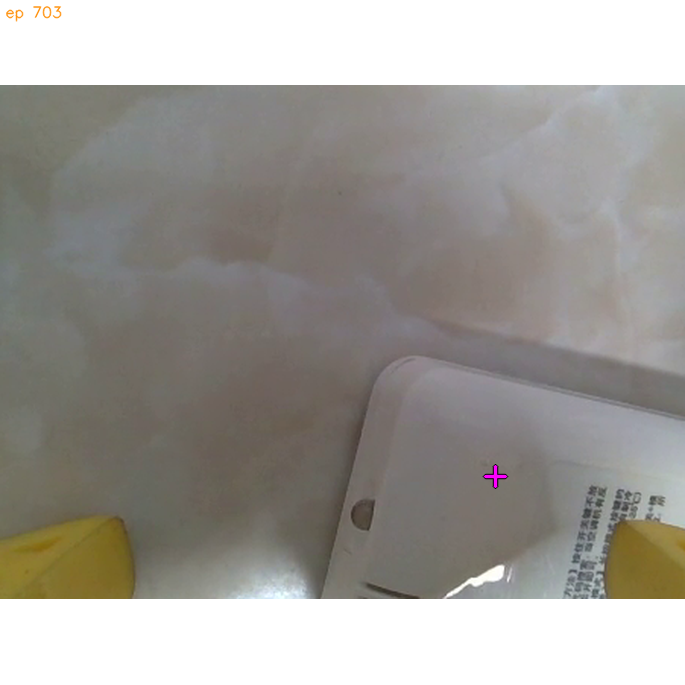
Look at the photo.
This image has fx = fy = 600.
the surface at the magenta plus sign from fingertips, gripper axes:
21 millimeters to the right; 7 millimeters up; 8 millimeters forward
